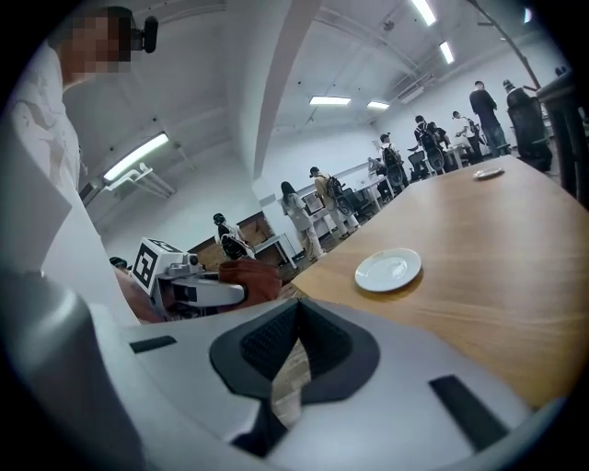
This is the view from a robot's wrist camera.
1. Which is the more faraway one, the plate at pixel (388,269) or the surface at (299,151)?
The surface at (299,151).
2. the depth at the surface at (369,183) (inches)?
139.1 in.
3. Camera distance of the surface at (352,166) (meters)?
3.855 m.
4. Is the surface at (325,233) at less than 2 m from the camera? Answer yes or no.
No.
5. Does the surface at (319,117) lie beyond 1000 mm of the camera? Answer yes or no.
Yes.
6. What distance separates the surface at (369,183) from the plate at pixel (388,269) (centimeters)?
401.1 cm.
